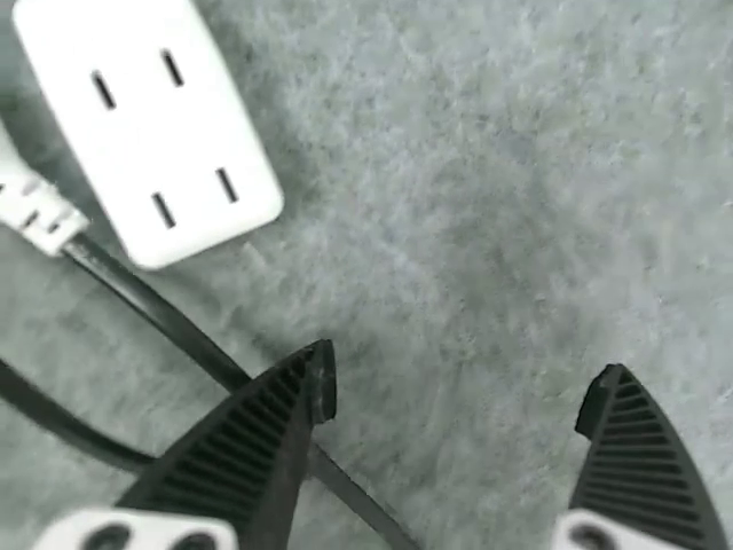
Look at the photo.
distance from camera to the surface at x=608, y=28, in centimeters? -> 15.0 centimeters.
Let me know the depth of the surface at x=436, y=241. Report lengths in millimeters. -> 143 millimeters.
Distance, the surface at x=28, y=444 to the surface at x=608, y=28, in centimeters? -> 18.4 centimeters.
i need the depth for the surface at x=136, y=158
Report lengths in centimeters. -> 9.4 centimeters.
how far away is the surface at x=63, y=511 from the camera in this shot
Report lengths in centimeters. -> 11.9 centimeters.
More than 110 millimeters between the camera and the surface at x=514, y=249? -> Yes.
